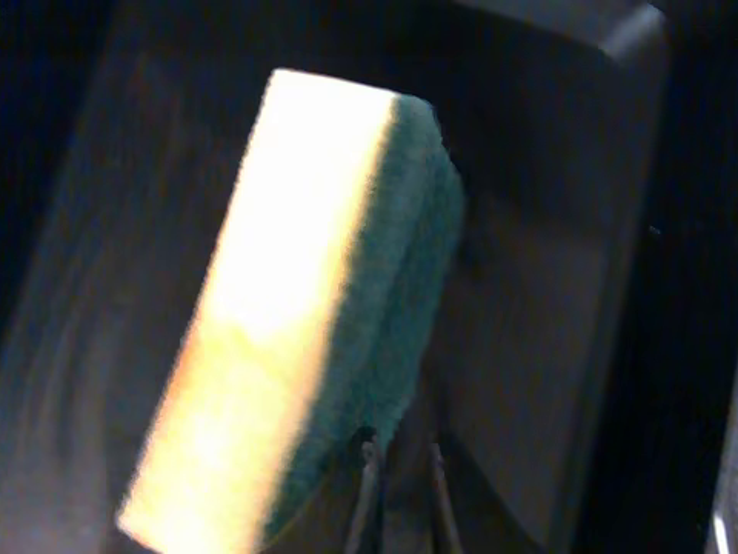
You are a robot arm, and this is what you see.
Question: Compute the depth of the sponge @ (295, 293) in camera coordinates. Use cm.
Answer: around 9.2 cm

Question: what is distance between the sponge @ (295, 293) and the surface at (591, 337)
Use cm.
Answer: around 10.3 cm

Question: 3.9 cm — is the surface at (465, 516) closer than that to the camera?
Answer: no

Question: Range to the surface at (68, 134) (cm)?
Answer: around 14.3 cm

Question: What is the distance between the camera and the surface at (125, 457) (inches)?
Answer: around 5.5 in

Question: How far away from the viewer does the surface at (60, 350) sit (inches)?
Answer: around 5.5 in

